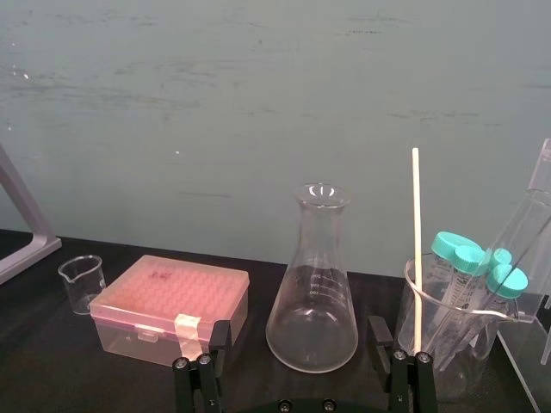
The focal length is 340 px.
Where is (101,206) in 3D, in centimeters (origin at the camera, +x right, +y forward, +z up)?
(-40.3, 76.5, 1.2)

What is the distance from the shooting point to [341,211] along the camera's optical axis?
24.8 centimetres

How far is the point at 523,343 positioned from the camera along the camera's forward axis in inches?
12.19

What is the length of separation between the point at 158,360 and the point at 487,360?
28.3 centimetres

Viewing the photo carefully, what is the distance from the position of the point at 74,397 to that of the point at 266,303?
0.18 metres

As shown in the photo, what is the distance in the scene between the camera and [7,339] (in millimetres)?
308

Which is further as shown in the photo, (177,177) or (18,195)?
(177,177)

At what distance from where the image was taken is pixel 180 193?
2.337 ft

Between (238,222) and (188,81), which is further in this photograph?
(238,222)

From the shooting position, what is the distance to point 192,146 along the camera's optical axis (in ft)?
2.18

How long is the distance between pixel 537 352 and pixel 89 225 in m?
0.84

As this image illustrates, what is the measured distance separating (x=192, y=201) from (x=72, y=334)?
1.390 feet

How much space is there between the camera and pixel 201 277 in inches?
12.43

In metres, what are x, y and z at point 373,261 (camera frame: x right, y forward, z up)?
(0.194, 0.699, -0.103)

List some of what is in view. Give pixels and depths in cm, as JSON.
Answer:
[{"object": "flask", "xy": [312, 285], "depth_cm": 26.7}, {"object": "thin cream stick", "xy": [417, 240], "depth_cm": 27.1}]

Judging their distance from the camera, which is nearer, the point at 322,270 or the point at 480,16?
the point at 322,270

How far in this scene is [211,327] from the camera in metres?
0.26

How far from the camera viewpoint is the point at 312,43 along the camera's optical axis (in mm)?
549
